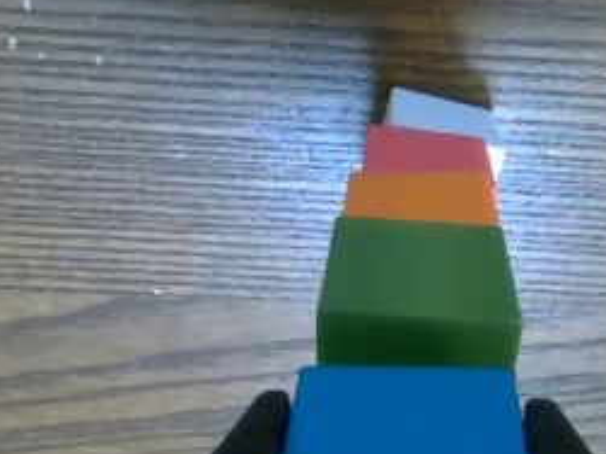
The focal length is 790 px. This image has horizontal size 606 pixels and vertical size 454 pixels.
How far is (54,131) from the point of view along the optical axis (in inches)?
8.14

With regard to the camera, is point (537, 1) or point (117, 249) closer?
point (537, 1)

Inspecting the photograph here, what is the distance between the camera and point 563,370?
222 mm

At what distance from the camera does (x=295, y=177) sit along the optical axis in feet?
0.672

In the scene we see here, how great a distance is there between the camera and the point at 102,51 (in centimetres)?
19.6

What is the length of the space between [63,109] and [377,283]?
0.126 metres

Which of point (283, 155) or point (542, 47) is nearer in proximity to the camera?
point (542, 47)

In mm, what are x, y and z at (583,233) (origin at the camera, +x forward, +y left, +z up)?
(202, -74, -2)

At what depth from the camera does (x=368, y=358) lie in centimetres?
10.2

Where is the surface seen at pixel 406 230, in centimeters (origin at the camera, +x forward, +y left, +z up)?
(11.5, -1.6, 0.0)

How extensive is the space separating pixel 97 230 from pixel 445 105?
0.098m

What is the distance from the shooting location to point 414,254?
0.111m

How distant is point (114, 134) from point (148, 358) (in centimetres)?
6.8

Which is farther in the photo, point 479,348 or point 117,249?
point 117,249

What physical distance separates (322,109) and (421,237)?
88 mm

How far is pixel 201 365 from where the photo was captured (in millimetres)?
234

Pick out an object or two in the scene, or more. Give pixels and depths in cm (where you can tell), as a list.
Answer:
- blue cube (406, 445): 7.9 cm
- orange cube (421, 199): 12.8 cm
- pale cube (440, 114)
- green cube (418, 293): 10.3 cm

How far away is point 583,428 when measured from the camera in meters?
0.230
